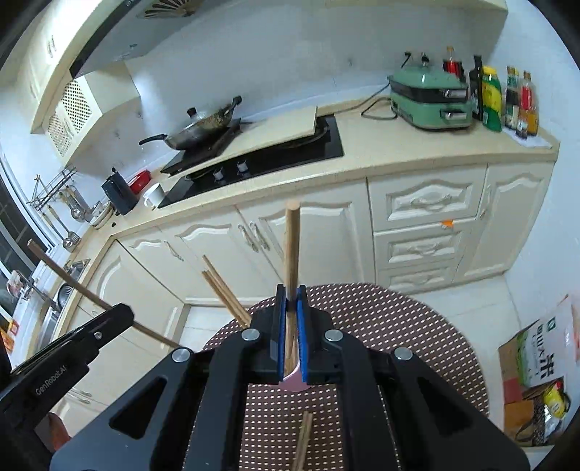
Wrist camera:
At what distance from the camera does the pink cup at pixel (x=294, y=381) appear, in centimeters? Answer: Somewhere near 25.0 centimeters.
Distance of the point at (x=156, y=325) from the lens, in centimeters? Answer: Depth: 109.0 centimeters.
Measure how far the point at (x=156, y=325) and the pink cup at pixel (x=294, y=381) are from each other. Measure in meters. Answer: The distance is about 1.212 meters.
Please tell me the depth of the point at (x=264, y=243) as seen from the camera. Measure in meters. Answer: Somewhere near 0.802 meters.
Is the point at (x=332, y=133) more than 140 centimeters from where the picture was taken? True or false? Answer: false
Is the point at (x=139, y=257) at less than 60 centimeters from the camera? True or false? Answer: false
